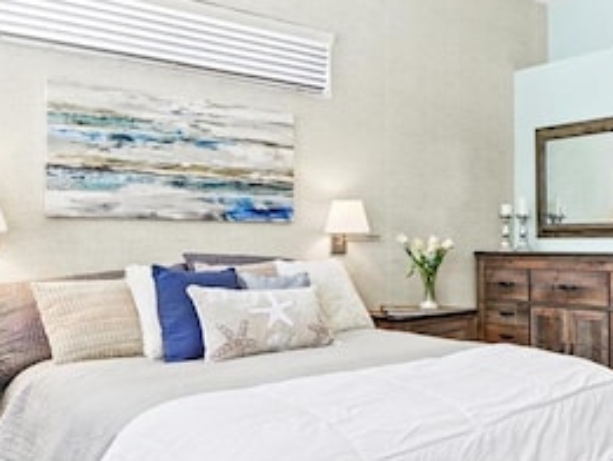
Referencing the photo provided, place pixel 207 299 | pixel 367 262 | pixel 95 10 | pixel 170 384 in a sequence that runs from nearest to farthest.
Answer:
pixel 170 384, pixel 207 299, pixel 95 10, pixel 367 262

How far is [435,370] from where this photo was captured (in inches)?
92.6

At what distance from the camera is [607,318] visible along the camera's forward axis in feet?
13.0

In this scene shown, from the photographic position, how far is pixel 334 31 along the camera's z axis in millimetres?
4276

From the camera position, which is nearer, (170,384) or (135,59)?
(170,384)

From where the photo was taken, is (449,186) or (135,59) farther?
(449,186)

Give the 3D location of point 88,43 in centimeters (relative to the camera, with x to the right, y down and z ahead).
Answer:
(-97, -87, 356)

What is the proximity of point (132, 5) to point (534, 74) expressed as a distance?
283 cm

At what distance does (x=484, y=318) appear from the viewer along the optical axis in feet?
15.9

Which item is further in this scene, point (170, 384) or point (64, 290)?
point (64, 290)

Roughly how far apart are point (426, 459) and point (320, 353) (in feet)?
3.39

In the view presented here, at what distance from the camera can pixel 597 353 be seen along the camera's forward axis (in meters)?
4.03

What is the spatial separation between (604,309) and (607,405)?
197cm

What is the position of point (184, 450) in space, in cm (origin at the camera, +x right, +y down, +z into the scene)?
(-28, 53, 179)

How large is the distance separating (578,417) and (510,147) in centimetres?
335

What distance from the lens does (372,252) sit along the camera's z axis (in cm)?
440

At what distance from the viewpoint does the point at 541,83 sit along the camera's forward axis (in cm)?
492

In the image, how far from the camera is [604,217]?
178 inches

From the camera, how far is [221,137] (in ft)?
12.7

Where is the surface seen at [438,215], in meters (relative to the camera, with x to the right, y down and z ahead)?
(0.92, -0.10, 4.70)

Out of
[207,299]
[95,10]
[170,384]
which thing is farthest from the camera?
[95,10]

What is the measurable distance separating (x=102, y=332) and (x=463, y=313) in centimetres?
212

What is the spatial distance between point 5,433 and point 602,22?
14.9ft
